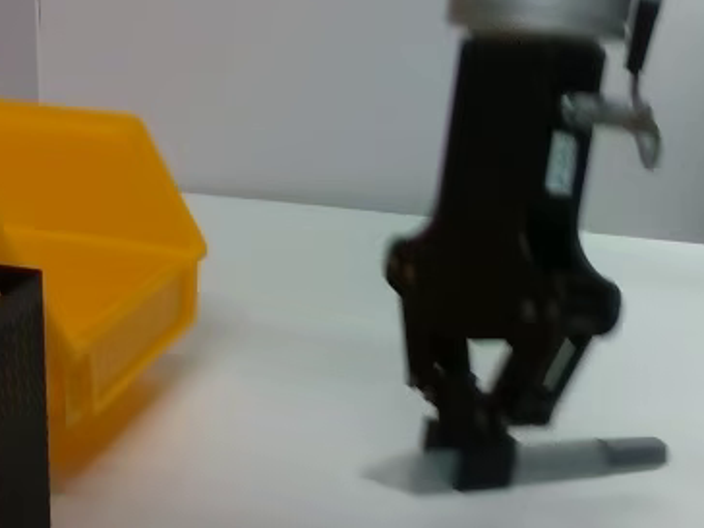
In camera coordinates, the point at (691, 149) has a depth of 2530 millimetres.
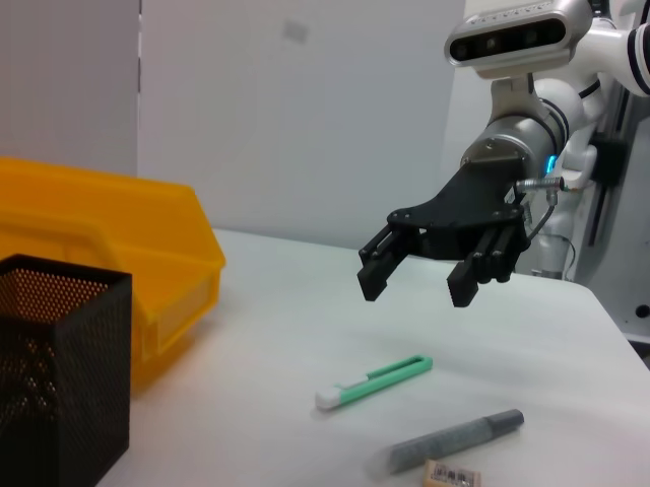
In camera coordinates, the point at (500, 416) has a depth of 424 millimetres.
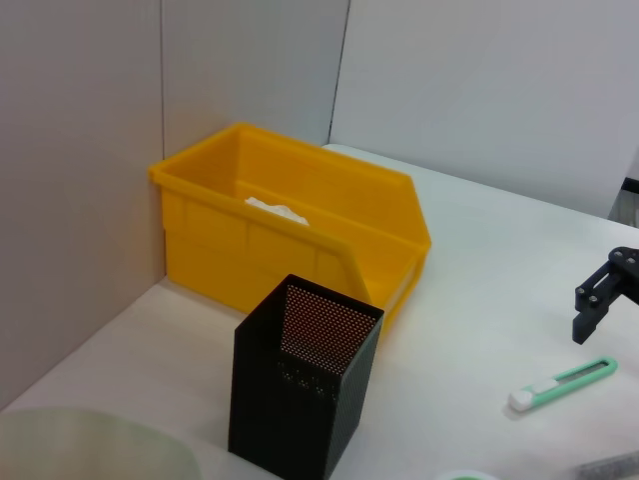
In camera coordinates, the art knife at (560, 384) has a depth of 506 millimetres.
